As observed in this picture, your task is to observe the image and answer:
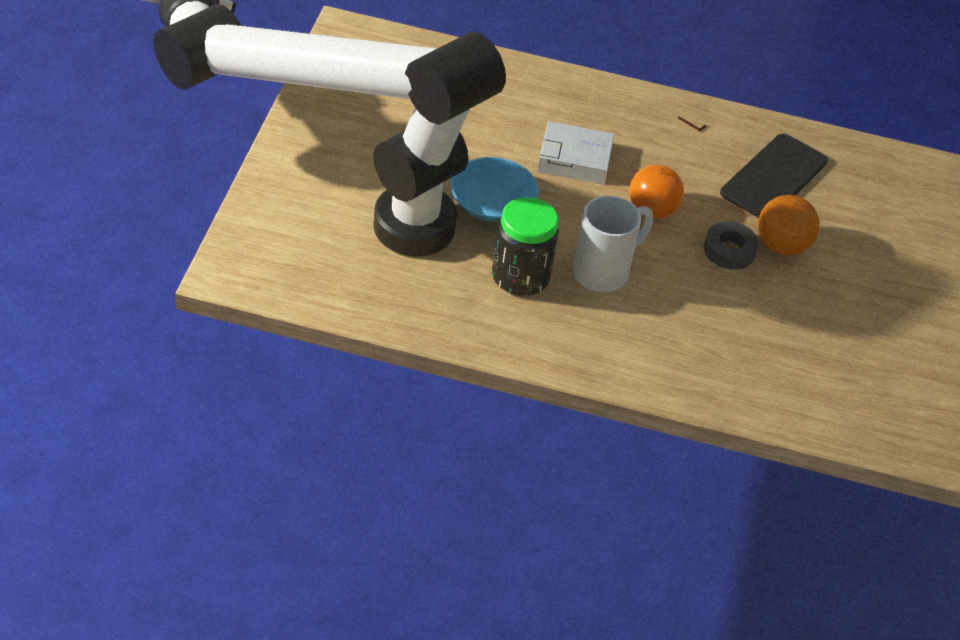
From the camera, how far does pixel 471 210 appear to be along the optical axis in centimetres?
215.9

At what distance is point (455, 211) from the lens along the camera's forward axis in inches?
84.66

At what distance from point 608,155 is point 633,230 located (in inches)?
8.52

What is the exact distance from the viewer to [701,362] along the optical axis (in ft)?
6.782

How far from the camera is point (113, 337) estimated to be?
3018 mm

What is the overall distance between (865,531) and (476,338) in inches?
43.21

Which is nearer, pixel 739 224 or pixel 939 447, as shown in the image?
pixel 939 447

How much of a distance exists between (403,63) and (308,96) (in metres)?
0.392

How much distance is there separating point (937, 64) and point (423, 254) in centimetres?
197.2

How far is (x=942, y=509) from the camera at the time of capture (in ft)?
9.644

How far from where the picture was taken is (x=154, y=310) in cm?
306.9

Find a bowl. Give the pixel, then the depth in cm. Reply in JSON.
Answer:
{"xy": [492, 186], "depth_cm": 222.9}

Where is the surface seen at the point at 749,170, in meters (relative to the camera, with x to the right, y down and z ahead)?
(0.349, -0.194, 2.289)

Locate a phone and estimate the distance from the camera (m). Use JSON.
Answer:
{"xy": [774, 174], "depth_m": 2.289}

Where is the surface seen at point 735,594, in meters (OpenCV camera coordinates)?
(0.402, 0.432, 2.785)

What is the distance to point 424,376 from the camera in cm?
302.6

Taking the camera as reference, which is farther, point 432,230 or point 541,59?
point 541,59

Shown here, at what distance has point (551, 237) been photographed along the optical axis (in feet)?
6.735

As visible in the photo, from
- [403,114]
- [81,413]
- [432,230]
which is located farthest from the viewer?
[81,413]
